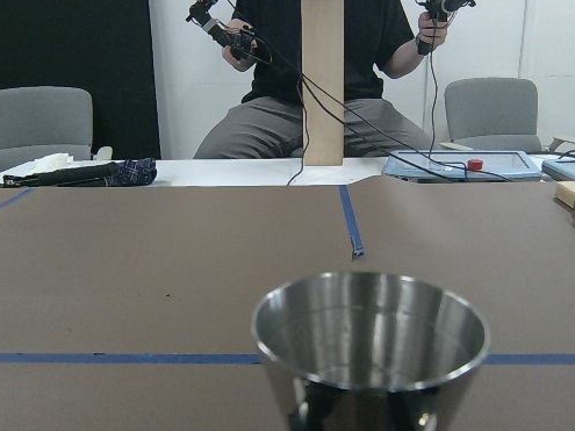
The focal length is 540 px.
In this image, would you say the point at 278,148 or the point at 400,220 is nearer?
the point at 400,220

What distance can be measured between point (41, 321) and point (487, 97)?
227.6 centimetres

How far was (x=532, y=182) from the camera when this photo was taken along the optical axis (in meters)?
0.672

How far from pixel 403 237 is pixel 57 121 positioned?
2136mm

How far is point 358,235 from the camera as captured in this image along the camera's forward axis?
508 millimetres

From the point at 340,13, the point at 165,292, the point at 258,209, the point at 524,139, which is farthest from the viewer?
the point at 524,139

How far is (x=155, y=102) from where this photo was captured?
7.882 feet

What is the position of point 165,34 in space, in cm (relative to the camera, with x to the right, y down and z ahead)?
(-54.9, -81.7, 243.2)

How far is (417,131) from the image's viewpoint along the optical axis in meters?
1.479

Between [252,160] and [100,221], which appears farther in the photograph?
[252,160]

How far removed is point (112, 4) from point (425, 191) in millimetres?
2049

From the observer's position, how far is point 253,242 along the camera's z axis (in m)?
0.499

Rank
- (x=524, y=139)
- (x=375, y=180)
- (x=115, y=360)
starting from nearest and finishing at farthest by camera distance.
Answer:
1. (x=115, y=360)
2. (x=375, y=180)
3. (x=524, y=139)

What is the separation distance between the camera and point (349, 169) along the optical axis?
1.264 meters

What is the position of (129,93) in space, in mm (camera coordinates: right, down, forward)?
(-697, -538, 2383)

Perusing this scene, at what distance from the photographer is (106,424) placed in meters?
0.260

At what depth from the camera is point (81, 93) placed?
7.553 ft

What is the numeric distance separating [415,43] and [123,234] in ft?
4.219

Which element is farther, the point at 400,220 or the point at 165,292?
the point at 400,220

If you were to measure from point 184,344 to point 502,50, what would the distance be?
8.219 ft

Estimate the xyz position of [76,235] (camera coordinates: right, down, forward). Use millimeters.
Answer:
(-207, 19, 529)

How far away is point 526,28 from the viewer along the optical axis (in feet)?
7.945

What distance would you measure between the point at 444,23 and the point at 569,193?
0.807 meters
